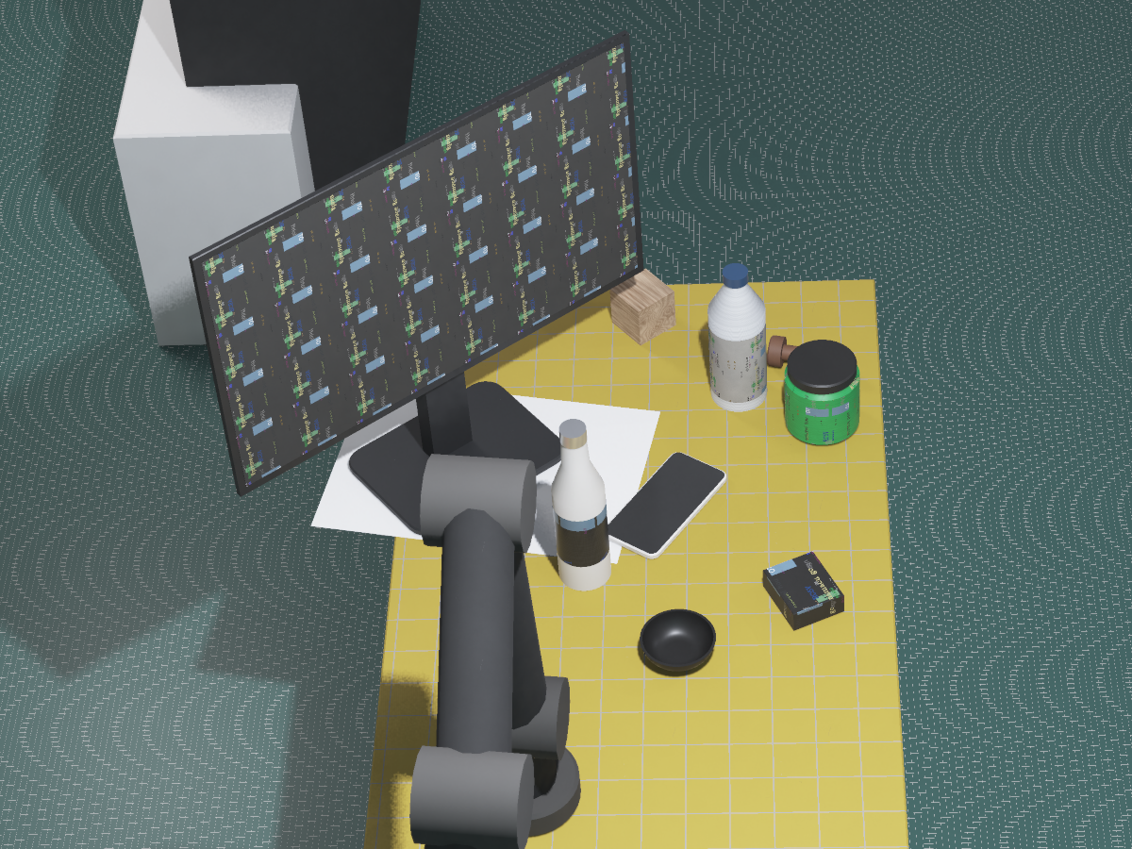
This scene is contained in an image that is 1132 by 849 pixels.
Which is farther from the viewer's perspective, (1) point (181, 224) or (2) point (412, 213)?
(1) point (181, 224)

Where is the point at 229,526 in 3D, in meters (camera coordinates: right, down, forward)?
(-0.495, 0.151, 4.385)

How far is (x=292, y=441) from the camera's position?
3336 mm

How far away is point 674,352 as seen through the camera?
11.981ft

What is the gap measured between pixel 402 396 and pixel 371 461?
153 millimetres

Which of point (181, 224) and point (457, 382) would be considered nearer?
point (457, 382)

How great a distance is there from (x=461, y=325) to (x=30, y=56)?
6.784 ft

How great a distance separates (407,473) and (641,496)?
282mm

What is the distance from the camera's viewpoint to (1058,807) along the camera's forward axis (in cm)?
392.4

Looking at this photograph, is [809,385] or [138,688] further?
[138,688]

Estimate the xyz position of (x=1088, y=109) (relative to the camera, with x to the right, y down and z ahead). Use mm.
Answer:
(866, -522, 4938)

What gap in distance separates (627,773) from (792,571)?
320 mm

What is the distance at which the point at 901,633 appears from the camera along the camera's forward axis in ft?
13.634

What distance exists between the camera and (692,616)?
331.4cm

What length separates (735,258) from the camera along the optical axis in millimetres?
4732

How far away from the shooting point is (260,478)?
333.9 centimetres

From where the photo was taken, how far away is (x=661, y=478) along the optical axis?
11.445 feet
